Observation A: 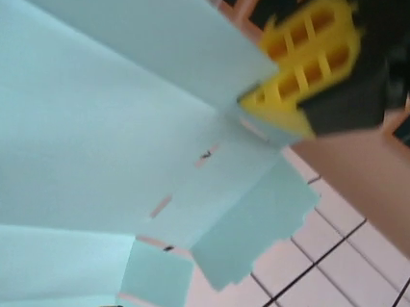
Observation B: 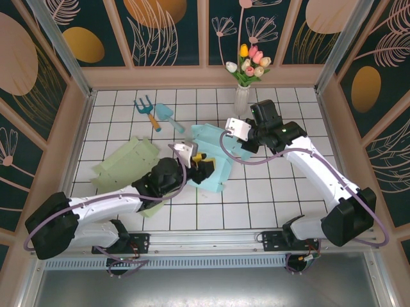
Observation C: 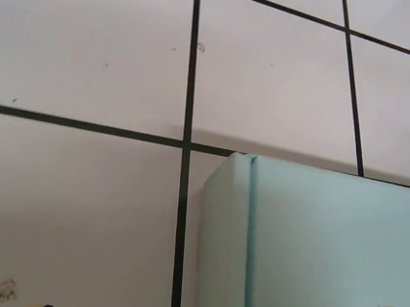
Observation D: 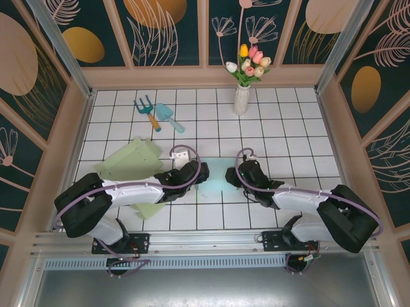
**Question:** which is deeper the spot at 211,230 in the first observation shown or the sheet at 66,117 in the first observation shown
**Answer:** The spot at 211,230 in the first observation shown.

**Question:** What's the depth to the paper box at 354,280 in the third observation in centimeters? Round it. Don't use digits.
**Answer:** Thirteen centimetres.

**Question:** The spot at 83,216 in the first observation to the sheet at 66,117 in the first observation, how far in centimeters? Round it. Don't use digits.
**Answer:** Seven centimetres.

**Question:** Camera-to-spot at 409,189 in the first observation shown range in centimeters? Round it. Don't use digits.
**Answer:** Sixty-one centimetres.

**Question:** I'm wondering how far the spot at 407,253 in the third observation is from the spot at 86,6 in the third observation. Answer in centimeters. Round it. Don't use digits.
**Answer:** Eighteen centimetres.

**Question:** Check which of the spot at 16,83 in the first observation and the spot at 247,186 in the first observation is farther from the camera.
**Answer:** The spot at 247,186 in the first observation.

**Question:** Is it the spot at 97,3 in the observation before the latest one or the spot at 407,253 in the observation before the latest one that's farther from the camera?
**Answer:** The spot at 97,3 in the observation before the latest one.

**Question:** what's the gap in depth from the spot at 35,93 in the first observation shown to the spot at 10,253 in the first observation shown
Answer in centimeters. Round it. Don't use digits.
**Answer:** Five centimetres.

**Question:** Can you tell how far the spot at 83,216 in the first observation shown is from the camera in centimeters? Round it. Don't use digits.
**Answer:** Twenty centimetres.

